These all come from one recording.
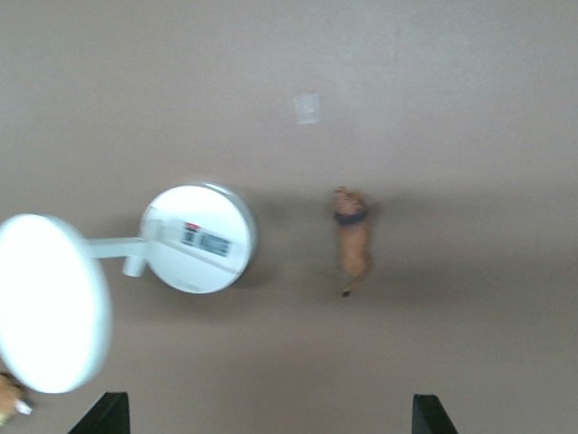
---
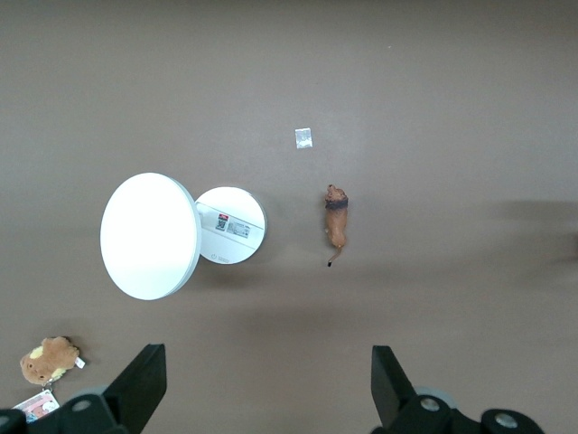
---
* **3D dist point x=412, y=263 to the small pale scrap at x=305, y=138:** 10.4 in
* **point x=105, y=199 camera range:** 21.9 in
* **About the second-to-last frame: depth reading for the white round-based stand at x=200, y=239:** 20.3 in
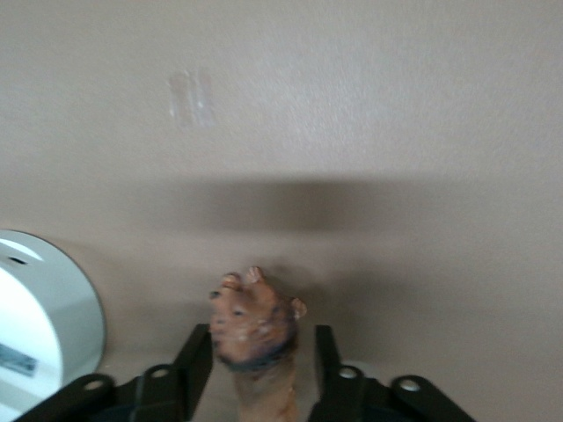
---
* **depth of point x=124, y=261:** 7.8 in
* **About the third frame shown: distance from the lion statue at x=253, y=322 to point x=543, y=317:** 6.4 in
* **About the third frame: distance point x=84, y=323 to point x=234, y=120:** 5.5 in
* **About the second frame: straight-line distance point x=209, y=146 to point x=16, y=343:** 18.0 in
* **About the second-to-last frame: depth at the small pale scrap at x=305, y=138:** 21.5 in
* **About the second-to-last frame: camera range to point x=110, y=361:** 22.7 in
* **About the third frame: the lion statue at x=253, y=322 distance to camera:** 4.8 in
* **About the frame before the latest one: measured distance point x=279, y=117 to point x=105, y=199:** 12.1 in
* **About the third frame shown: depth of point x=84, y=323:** 7.4 in
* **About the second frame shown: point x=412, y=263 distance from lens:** 22.0 in
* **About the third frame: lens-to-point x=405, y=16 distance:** 6.3 in
